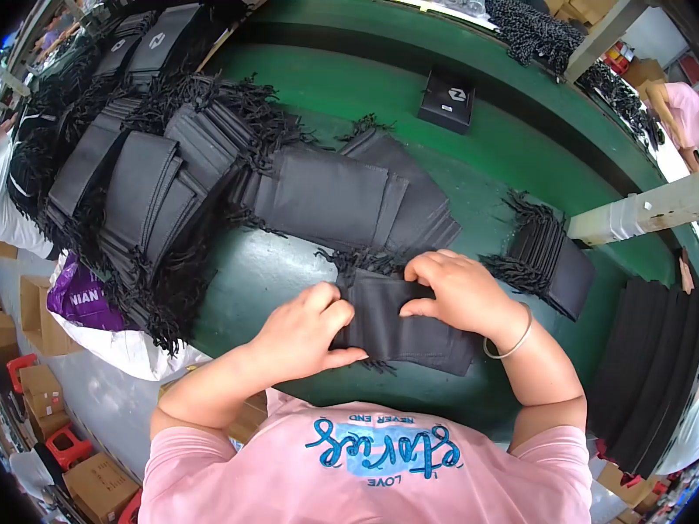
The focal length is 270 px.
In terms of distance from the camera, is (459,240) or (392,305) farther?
(459,240)

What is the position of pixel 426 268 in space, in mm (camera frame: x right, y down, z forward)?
(83, 7, 283)

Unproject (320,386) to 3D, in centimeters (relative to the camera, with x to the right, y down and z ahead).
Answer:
(-4.0, 17.0, 33.5)

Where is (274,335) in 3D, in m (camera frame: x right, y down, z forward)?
(-0.080, 0.078, 0.269)

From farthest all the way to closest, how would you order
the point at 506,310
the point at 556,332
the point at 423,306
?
the point at 556,332, the point at 423,306, the point at 506,310

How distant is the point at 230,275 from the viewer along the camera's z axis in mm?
352

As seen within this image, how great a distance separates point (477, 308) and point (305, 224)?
0.218 m

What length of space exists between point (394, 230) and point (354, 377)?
202mm

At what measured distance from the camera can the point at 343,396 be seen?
0.336m

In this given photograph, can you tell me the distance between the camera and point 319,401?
1.107 ft

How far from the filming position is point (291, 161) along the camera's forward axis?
0.304 m

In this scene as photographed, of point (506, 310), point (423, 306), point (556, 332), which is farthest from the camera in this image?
point (556, 332)

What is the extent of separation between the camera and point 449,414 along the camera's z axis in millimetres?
327

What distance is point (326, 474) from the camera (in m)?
0.182

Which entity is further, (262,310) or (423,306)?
(262,310)

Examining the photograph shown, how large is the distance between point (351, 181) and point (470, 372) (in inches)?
12.23

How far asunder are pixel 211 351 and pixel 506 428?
0.474m

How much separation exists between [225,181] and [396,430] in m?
0.343

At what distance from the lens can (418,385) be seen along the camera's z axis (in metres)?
0.338

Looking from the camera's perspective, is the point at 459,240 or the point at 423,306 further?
the point at 459,240

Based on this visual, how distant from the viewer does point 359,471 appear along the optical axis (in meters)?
0.201

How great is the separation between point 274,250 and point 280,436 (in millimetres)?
234

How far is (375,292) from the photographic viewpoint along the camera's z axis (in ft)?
1.027
